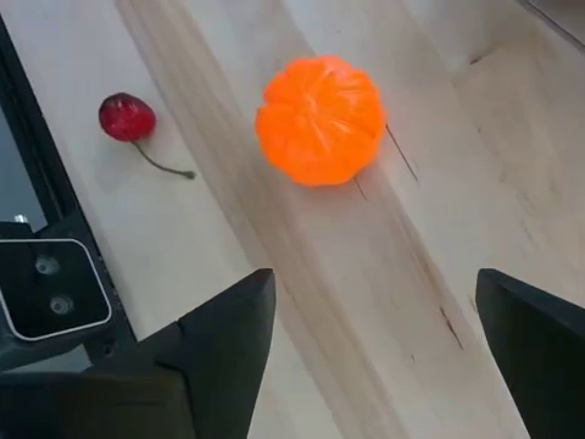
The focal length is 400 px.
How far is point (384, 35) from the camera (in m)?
0.182
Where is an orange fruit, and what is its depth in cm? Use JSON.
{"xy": [321, 121], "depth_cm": 14.5}
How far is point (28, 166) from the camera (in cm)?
20.8
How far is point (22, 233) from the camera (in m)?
0.165
